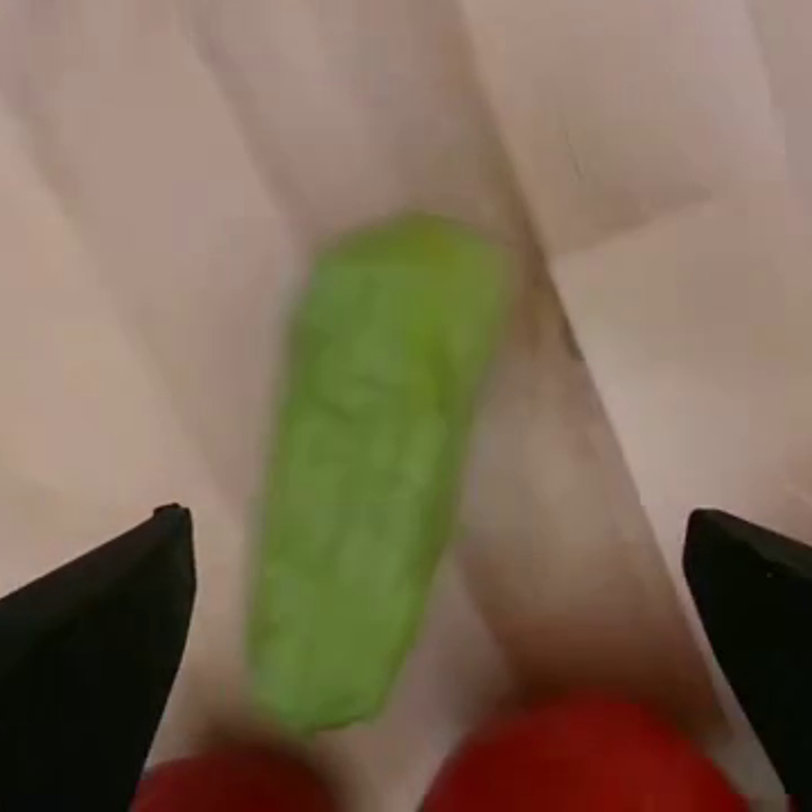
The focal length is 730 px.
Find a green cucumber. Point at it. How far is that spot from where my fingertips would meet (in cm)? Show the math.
Where the fingertips would meet: at (451, 532), depth ~ 10.9 cm
Green cucumber: at (362, 465), depth ~ 13.0 cm
Forward = object depth - fingertip depth = 13.0 - 10.9 = 2.1 cm
Right of the fingertips ~ -1.4 cm
Down from the fingertips ~ -0.8 cm
Straight-line distance = sqrt(forward**2 + right**2 + down**2) = sqrt(2.1**2 + (-1.4)**2 + (-0.8)**2) = 2.6 cm
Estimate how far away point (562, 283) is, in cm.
14.4
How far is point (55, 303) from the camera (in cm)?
16.9
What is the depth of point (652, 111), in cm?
13.0
